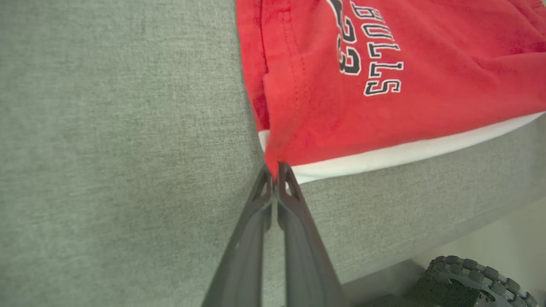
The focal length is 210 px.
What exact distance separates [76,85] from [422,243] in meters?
0.212

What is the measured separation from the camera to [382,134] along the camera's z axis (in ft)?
0.372

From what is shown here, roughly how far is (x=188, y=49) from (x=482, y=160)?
21.2 cm

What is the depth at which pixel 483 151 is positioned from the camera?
0.149m

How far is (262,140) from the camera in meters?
0.097

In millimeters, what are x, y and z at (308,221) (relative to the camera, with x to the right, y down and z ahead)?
(12, 24, 68)

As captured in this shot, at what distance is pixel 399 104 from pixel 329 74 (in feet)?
0.170

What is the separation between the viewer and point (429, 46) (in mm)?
131

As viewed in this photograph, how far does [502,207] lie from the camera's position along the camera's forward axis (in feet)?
0.542

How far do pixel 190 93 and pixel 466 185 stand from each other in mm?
191

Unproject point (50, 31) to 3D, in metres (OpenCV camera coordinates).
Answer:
(-0.092, -0.048, 0.080)

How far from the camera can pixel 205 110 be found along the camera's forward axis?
92 millimetres

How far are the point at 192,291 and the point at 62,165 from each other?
74mm

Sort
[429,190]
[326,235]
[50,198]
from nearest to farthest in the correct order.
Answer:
1. [50,198]
2. [326,235]
3. [429,190]

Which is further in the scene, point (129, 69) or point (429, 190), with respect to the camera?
point (429, 190)

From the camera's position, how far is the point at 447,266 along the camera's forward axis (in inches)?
14.04

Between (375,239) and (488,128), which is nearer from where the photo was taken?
(375,239)

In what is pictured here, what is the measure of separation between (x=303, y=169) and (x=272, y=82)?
0.143ft

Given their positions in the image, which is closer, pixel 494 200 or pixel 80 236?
pixel 80 236

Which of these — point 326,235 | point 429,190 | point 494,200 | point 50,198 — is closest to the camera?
point 50,198

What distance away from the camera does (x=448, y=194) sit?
0.139m

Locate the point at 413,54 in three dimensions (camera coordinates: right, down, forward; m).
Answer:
(0.090, -0.059, 0.128)

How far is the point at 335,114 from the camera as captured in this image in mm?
106
